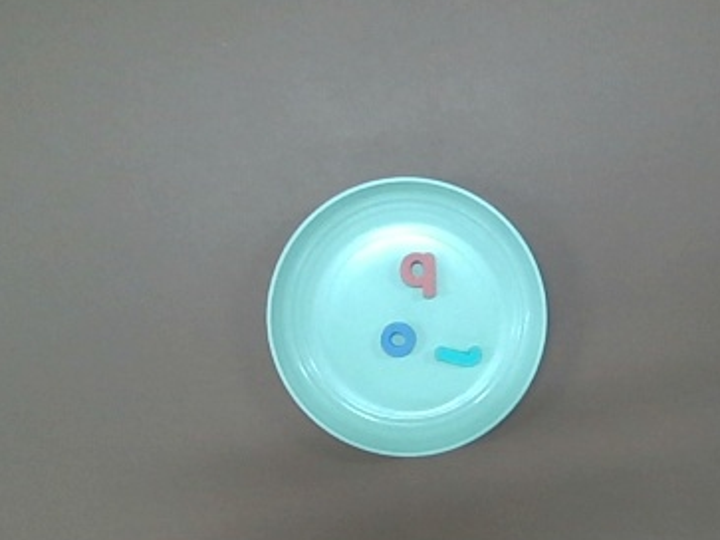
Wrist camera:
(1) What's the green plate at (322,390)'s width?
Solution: I'd estimate 19.9 cm.
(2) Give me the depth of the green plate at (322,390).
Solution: Looks like 56.2 cm.
